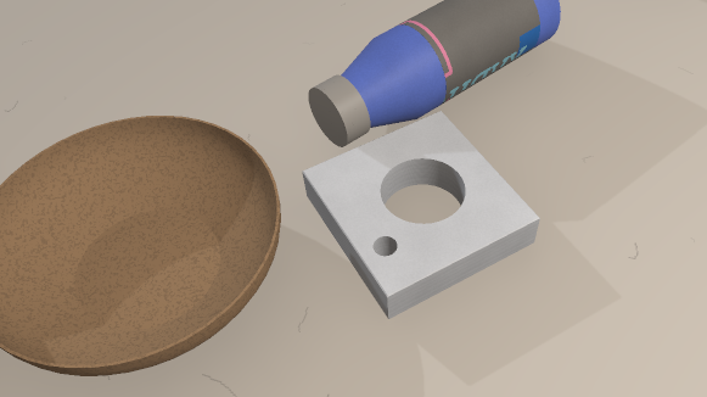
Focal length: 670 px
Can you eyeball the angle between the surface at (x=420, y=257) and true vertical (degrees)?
90 degrees.
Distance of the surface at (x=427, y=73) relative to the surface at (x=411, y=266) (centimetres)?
9 centimeters.
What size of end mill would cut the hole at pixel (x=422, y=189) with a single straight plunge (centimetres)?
4 centimeters.
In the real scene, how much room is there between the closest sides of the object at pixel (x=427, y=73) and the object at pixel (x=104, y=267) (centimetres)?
4 centimeters.
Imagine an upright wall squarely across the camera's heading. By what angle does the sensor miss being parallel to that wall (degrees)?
50 degrees.
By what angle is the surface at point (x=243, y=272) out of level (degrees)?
30 degrees.
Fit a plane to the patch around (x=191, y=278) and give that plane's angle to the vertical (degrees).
90 degrees.
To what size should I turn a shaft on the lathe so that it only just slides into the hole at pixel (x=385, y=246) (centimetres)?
1 centimeter.
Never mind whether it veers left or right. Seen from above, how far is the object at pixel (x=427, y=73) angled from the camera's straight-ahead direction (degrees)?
58 degrees.
